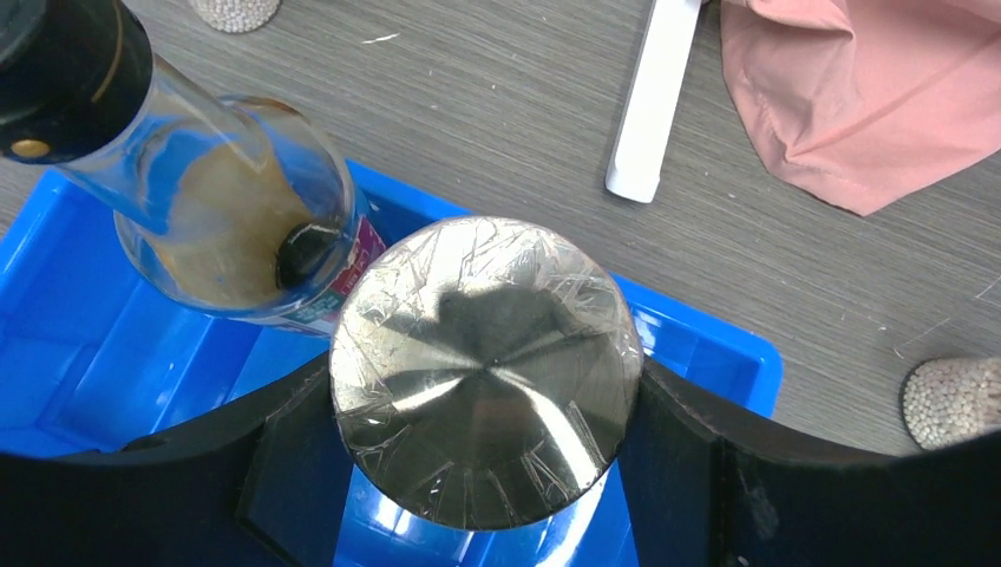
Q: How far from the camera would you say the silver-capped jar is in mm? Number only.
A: 109
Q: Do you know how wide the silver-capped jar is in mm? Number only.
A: 66
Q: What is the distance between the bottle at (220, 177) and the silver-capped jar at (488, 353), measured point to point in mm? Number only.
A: 77
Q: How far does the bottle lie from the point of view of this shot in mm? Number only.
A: 121
